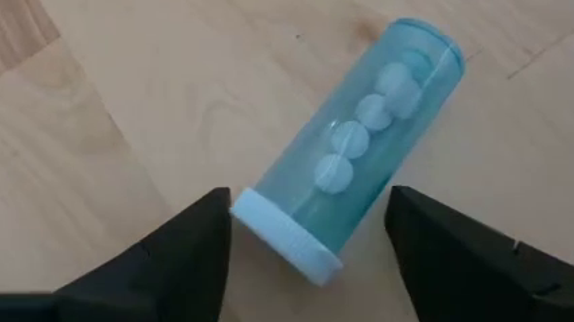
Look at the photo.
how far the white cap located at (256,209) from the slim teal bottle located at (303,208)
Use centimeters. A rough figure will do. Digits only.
1
